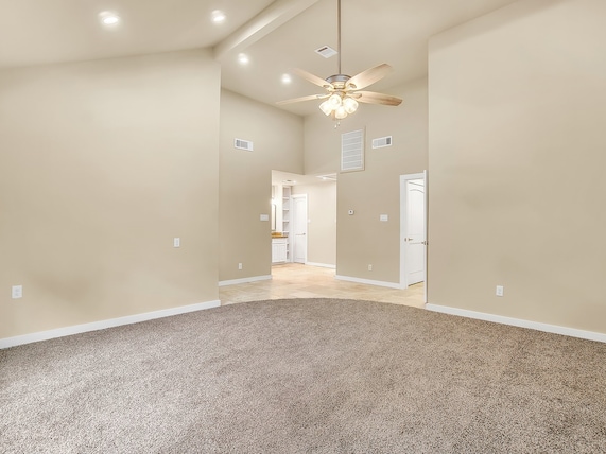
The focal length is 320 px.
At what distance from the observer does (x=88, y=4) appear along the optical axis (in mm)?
2905

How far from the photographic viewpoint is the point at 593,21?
3265mm

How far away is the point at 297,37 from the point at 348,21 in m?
0.77

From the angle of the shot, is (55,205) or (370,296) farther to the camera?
(370,296)

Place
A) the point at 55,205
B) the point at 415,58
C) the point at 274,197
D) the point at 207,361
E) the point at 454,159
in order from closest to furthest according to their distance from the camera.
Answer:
1. the point at 207,361
2. the point at 55,205
3. the point at 454,159
4. the point at 415,58
5. the point at 274,197

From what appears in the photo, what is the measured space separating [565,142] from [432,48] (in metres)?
2.21

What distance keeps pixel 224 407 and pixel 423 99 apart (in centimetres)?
585

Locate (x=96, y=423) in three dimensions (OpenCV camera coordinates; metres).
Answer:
(-1.27, 1.21, 1.99)

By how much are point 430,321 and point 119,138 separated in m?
4.54

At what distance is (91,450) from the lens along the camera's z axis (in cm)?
175

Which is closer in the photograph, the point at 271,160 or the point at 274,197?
the point at 271,160

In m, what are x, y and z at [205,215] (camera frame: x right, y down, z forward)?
(-1.44, -0.17, 4.75)

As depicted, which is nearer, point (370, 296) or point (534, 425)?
point (534, 425)

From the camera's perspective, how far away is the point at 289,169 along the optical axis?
25.0 feet

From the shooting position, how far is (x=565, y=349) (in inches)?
121

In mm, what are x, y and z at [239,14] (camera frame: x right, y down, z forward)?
(-792, -2670, 3993)

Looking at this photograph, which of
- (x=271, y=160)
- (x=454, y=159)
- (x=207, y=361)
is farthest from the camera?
(x=271, y=160)

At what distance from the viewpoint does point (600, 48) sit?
324 cm

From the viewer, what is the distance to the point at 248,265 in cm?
692

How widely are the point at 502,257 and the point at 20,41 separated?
5590mm

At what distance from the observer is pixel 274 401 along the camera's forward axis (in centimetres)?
220

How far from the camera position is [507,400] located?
2.17 meters

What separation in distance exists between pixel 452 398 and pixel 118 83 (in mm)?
4810
